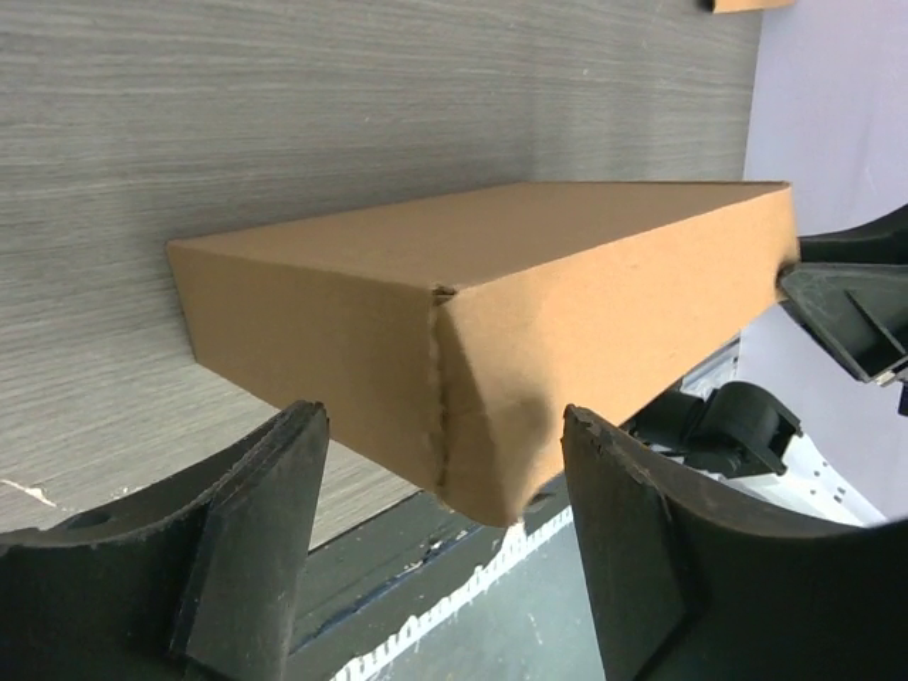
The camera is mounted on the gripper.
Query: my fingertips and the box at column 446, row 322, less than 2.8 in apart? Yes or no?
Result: yes
